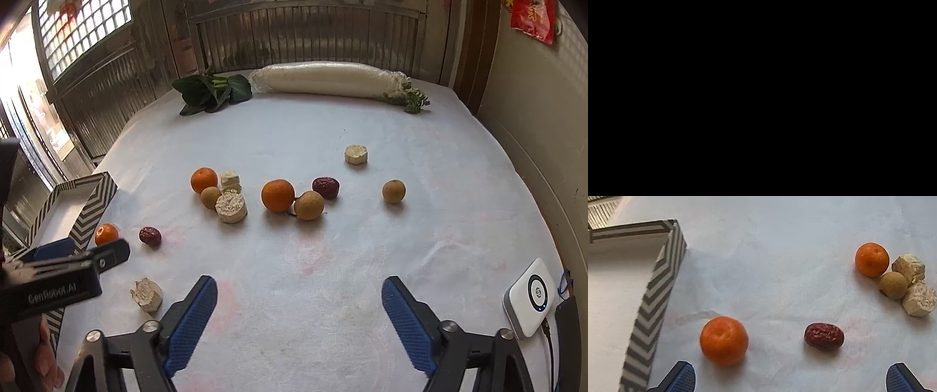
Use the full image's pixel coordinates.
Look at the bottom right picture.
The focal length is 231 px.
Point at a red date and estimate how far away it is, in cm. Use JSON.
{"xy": [824, 336], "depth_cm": 16.0}
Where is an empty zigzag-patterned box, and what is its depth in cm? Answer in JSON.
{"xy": [651, 298], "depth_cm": 14.9}
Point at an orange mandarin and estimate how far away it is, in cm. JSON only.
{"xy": [723, 340], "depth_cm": 14.0}
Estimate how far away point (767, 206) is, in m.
0.249
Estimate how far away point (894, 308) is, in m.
0.192
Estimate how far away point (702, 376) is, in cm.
15.2
